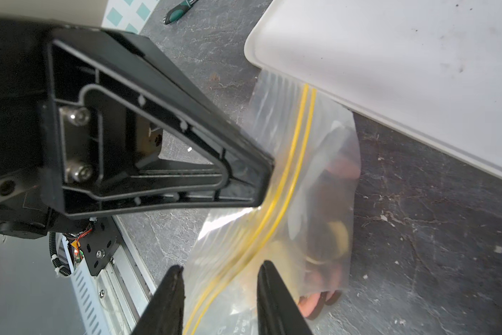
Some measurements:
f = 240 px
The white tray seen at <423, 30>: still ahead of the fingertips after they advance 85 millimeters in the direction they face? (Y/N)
Y
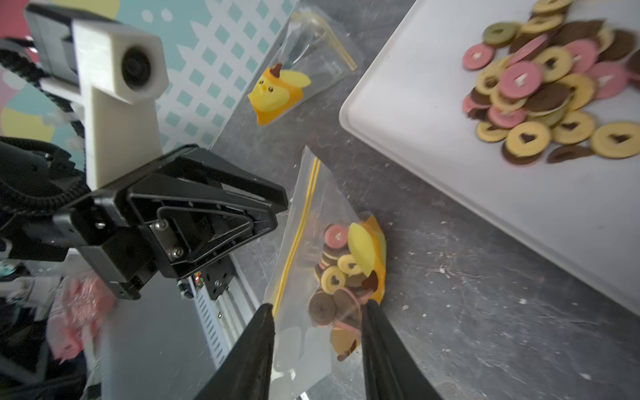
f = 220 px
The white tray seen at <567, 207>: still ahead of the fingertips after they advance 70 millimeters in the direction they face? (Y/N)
Y
